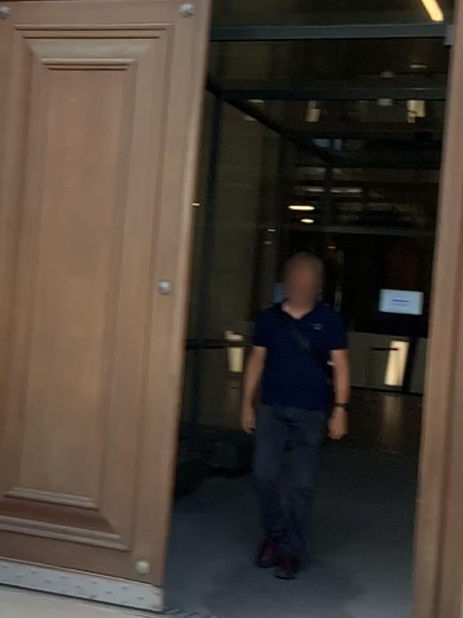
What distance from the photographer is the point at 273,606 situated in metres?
5.03

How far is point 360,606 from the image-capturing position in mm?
5061

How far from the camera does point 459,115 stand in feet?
16.4

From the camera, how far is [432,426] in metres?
4.88
